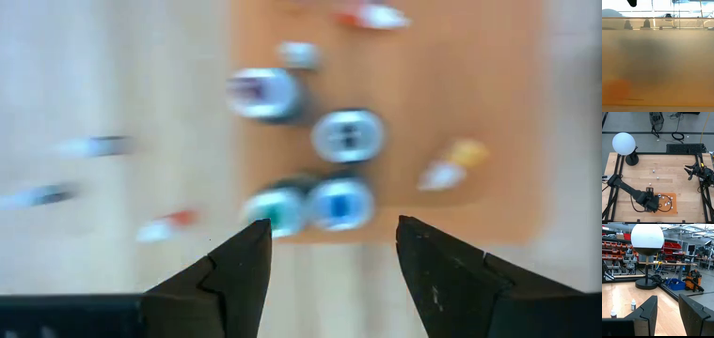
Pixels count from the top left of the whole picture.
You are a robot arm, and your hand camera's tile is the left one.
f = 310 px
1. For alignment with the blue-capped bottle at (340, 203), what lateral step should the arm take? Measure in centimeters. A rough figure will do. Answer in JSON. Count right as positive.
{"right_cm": 1}
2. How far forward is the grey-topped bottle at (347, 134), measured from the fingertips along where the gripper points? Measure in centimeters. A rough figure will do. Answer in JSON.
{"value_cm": 14}
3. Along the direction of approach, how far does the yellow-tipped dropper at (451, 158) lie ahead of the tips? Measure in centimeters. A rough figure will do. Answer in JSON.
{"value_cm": 13}
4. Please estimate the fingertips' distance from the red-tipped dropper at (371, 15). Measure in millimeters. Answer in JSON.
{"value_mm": 192}
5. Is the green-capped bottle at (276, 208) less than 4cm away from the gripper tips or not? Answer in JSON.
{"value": false}
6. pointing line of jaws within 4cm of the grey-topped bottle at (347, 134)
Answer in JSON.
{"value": true}
